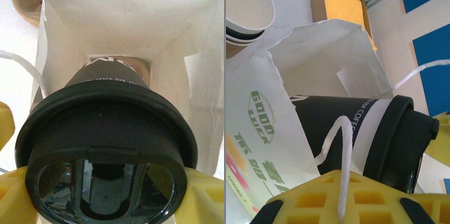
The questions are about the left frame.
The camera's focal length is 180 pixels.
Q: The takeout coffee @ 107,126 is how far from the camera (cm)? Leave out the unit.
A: 6.6
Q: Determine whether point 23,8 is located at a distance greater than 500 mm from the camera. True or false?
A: False.
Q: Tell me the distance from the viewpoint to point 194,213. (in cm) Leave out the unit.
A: 7.3
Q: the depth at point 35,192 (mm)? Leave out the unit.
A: 76
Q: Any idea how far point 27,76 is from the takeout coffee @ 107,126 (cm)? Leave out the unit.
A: 35.1
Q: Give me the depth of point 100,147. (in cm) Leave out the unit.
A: 6.0
